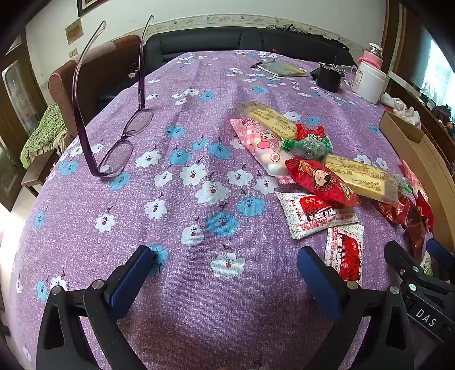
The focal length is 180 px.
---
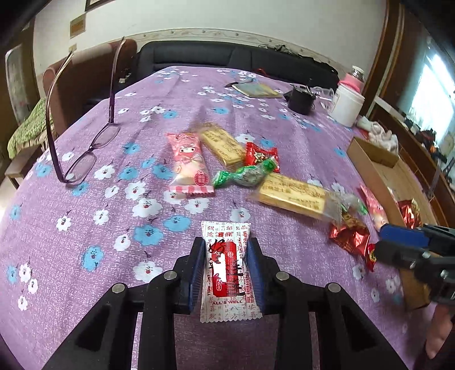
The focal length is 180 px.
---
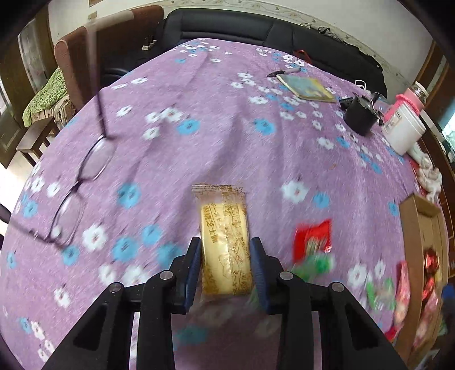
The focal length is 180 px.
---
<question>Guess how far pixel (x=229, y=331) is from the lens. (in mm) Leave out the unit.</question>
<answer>99</answer>
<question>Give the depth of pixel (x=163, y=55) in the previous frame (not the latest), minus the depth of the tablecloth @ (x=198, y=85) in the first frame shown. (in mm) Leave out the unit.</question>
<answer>769</answer>
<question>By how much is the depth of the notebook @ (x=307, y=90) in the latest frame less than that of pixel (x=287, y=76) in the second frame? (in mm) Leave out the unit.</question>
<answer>838</answer>
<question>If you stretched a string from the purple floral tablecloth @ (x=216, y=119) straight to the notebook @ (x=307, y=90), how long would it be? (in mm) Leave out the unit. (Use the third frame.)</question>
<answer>214</answer>
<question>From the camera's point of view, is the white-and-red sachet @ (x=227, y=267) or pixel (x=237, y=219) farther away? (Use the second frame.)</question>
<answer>pixel (x=237, y=219)</answer>
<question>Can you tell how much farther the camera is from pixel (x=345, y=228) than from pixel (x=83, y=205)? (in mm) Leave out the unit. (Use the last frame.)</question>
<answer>21</answer>
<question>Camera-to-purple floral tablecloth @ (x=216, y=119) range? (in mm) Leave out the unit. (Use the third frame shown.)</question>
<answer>186</answer>
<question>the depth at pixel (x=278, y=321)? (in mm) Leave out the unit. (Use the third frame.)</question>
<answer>105</answer>
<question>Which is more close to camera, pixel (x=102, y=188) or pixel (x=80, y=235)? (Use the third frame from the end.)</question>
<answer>pixel (x=80, y=235)</answer>
